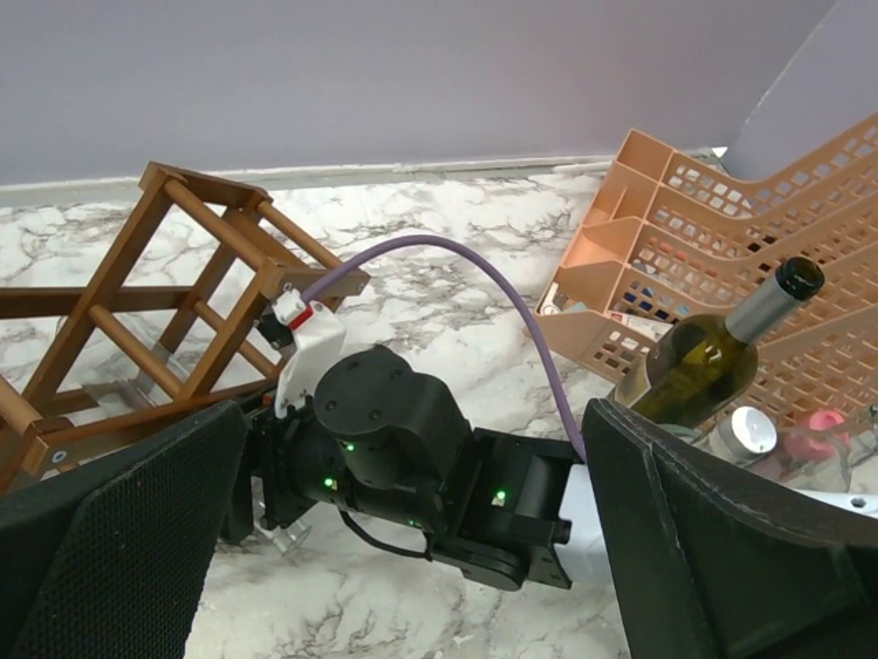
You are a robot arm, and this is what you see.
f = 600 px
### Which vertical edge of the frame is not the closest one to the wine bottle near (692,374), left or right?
left

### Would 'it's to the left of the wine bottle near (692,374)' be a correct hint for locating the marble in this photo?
yes

